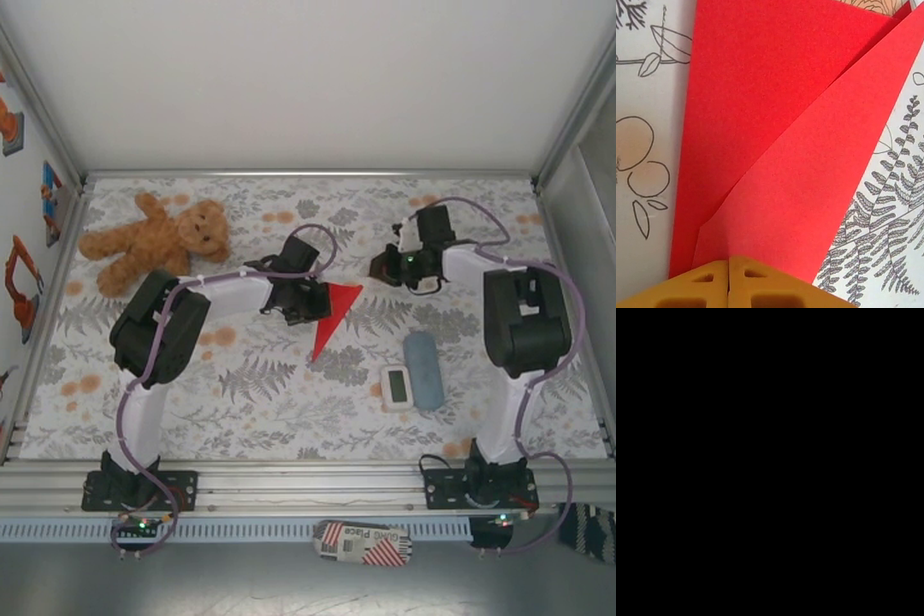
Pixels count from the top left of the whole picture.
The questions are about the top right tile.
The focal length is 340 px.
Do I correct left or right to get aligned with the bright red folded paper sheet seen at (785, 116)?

Right

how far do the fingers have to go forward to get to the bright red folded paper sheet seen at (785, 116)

~1.7 cm

